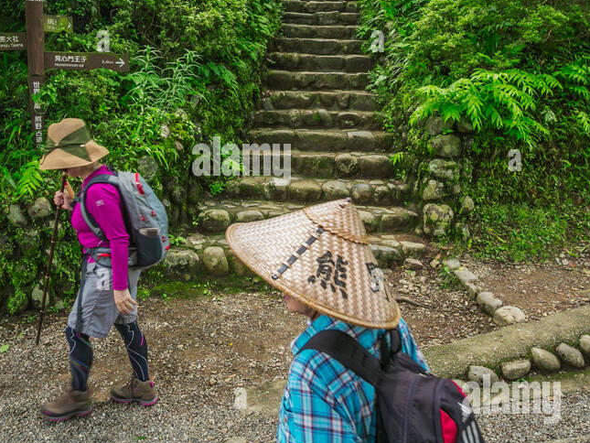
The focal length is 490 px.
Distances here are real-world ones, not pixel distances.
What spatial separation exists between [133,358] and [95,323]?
18.1 inches

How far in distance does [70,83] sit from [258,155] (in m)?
2.45

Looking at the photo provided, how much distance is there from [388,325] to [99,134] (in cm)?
428

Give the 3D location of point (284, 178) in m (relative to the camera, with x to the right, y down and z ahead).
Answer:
(-0.16, -0.55, 6.19)

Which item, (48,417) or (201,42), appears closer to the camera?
(48,417)

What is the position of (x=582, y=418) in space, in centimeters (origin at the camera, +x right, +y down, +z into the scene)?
(188, 131, 358)

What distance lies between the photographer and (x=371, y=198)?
600 centimetres

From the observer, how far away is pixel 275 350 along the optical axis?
4.23 meters

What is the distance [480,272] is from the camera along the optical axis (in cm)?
524

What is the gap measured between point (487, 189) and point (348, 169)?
1573mm

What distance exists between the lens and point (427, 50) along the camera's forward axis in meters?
6.25

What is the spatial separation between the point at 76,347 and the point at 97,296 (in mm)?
425

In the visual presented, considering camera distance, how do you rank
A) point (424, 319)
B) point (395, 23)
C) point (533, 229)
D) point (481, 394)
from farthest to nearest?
point (395, 23) > point (533, 229) > point (424, 319) > point (481, 394)

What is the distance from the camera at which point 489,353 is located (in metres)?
3.98

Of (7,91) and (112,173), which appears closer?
(112,173)

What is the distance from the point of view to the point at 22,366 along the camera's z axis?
3813mm

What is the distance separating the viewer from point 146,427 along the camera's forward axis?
131 inches

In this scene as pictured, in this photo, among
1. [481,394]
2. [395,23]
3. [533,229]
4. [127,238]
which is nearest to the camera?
[127,238]

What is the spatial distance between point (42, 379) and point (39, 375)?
0.06 m

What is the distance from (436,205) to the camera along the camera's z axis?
18.5 feet

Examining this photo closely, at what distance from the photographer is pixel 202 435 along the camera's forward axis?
3286 millimetres

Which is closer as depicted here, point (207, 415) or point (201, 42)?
point (207, 415)

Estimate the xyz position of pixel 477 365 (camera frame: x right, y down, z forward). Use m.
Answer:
(1.32, 1.06, 3.88)
